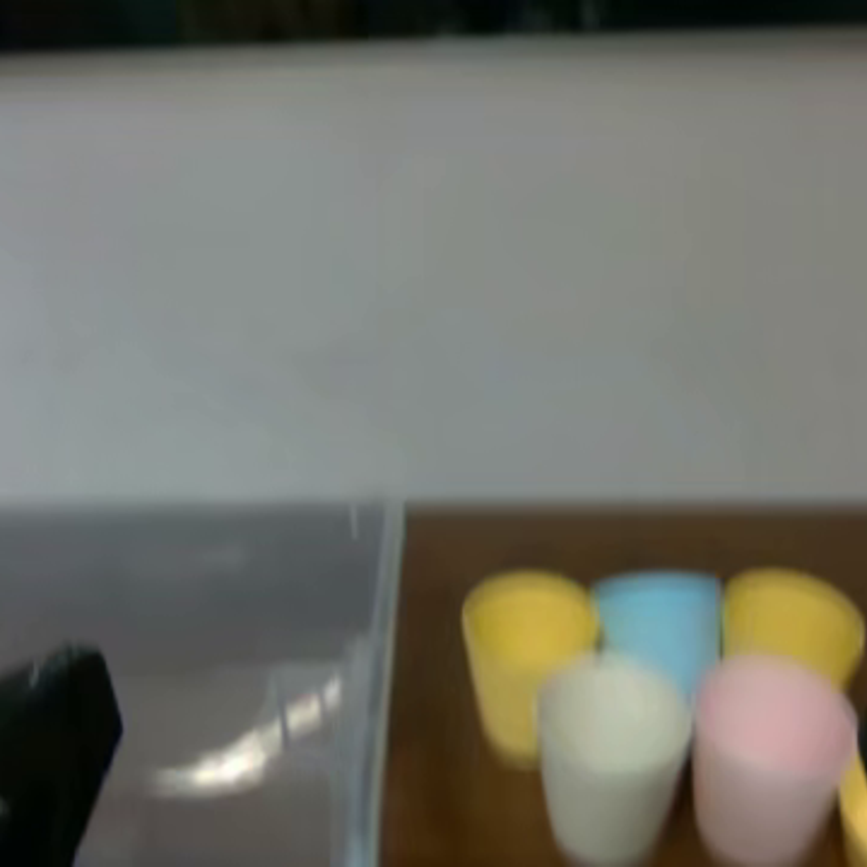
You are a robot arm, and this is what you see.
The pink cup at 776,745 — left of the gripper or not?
no
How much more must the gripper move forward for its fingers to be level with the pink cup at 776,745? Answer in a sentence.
The remaining forward travel before the fingers are even with the pink cup at 776,745 is 0.213 m.
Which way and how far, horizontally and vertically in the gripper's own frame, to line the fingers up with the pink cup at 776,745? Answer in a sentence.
The alignment correction needed for the pink cup at 776,745 in gripper coordinates is 0.146 m right and 0.229 m down.
